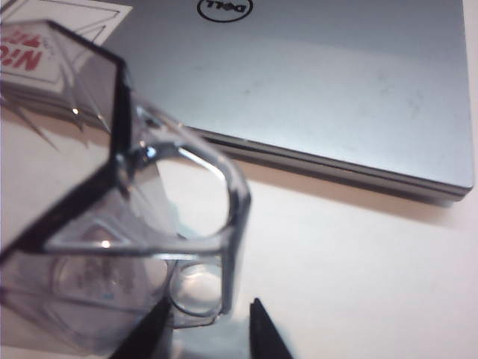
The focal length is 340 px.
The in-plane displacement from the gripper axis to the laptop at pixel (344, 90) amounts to 64 mm to the right and 23 mm up.
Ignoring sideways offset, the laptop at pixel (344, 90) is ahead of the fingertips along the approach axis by 132 mm.
